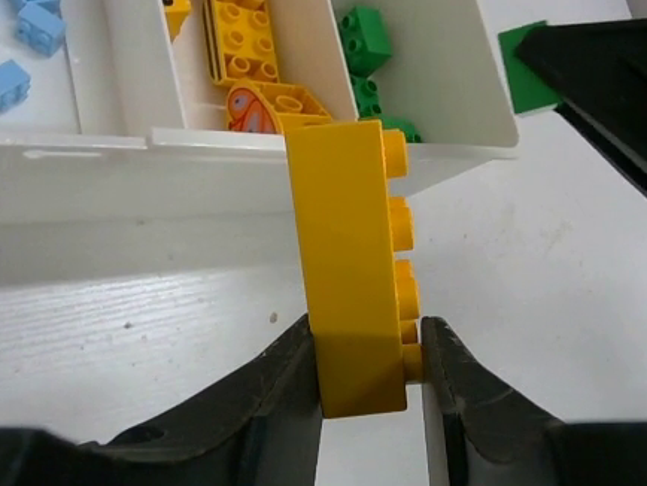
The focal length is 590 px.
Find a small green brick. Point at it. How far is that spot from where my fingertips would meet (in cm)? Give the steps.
Where the fingertips would meet: pixel (383, 328), depth: about 14.9 cm
Small green brick: pixel (364, 36), depth: about 34.6 cm
Ahead = object depth - fingertip depth = 34.6 - 14.9 = 19.7 cm
Right of the fingertips: about -1.9 cm
Down from the fingertips: about -15.2 cm
Straight-line distance = sqrt(ahead^2 + right^2 + down^2) = sqrt(19.7^2 + (-1.9)^2 + (-15.2)^2) = 25.0 cm
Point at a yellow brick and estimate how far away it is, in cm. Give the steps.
Location: (345, 163)
Edges: (343, 122), (375, 411)
Size in pixels = sqrt((375 - 343)^2 + (411 - 122)^2) = 291 px
True size: about 6.3 cm
Depth = focal length * true size / size in pixels = 590 * 6.3 / 291 = 12.8 cm
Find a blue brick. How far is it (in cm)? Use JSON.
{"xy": [3, 85], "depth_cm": 23.4}
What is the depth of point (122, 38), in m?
0.264
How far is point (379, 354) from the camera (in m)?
0.127
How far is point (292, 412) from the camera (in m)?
0.096
